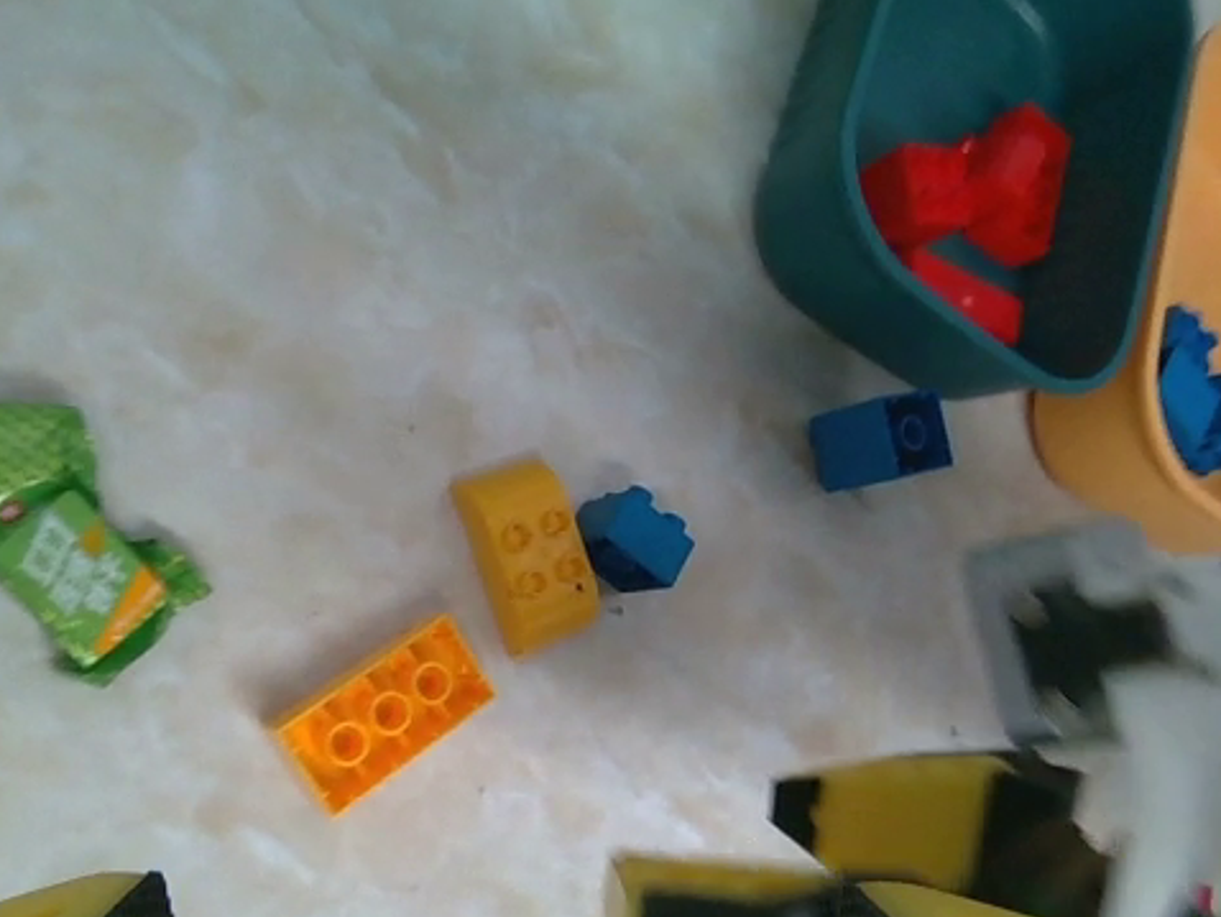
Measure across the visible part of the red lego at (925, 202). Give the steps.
True size ~ 3.7 cm
Edges: (903, 147), (938, 235)
Size in pixels = sqrt((938 - 903)**2 + (235 - 147)**2) = 95 px
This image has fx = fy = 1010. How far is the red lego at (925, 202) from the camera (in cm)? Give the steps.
Depth = focal length * true size / size in pixels = 1010 * 3.7 / 95 = 39.3 cm
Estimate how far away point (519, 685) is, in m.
0.35
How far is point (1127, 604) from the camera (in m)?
0.17
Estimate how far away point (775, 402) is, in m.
0.41
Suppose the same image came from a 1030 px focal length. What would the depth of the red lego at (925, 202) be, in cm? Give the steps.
Depth = focal length * true size / size in pixels = 1030 * 3.7 / 95 = 40.1 cm
